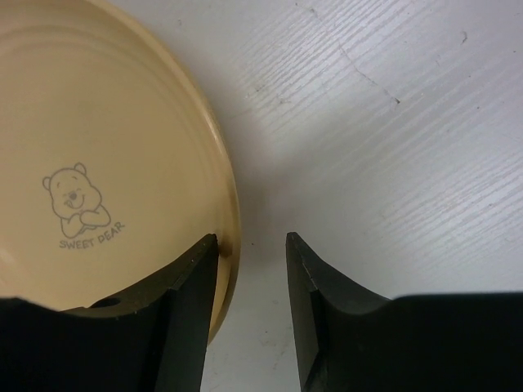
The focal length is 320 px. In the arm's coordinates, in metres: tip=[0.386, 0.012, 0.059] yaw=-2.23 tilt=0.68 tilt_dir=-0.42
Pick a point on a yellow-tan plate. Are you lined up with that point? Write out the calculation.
Yellow-tan plate: pixel (117, 179)
Where the gripper would land if lowered straight down: (264, 221)
Error right in the image ≈ -0.078 m
Error up in the image ≈ 0.024 m
Image right, in the arm's axes = (cos(yaw), sin(yaw)) = (cos(-2.23), sin(-2.23)) = (-0.612, -0.790)
Image up, in the arm's axes = (-sin(yaw), cos(yaw)) = (0.790, -0.612)
Move = error right × image right + error up × image up = -0.078 × (-0.612, -0.790) + 0.024 × (0.790, -0.612) = (0.067, 0.047) m
New position = tip + move = (0.386, 0.012) + (0.067, 0.047) = (0.453, 0.059) m
Length of the move = √(0.067² + 0.047²) = 0.082 m
Lined up (within 0.02 m)? 0.082 ≥ 0.02, so no
